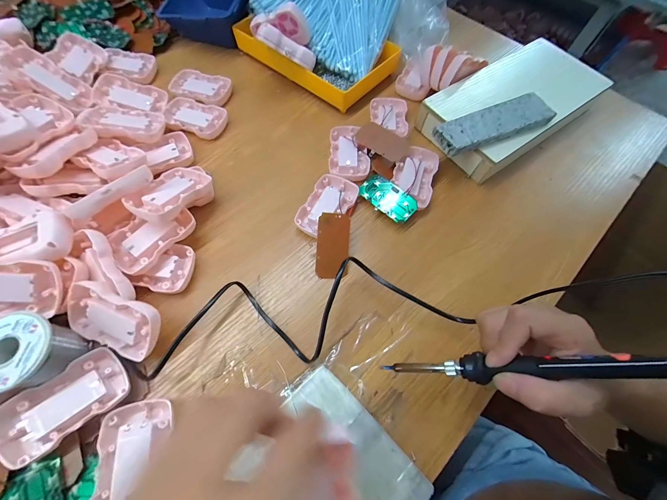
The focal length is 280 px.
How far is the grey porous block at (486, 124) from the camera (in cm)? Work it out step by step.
Edges: (437, 144), (547, 105)
Real size ≈ 14.9 cm
Apparent size = √((547 - 437)² + (144 - 105)²) = 117 px
Distance from the camera = focal length · real size / apparent size = 280 · 14.9 / 117 = 35.7 cm
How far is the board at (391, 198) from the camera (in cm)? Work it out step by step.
Edges: (364, 181), (412, 215)
Real size ≈ 7.3 cm
Apparent size = √((412 - 364)² + (215 - 181)²) = 59 px
Distance from the camera = focal length · real size / apparent size = 280 · 7.3 / 59 = 34.6 cm
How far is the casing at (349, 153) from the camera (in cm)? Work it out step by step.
Edges: (351, 125), (351, 181)
Real size ≈ 7.7 cm
Apparent size = 181 - 125 = 56 px
Distance from the camera = focal length · real size / apparent size = 280 · 7.7 / 56 = 38.5 cm
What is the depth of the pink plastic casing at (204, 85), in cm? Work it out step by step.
Edges: (171, 80), (231, 94)
Real size ≈ 9.6 cm
Apparent size = √((231 - 171)² + (94 - 80)²) = 62 px
Distance from the camera = focal length · real size / apparent size = 280 · 9.6 / 62 = 43.4 cm
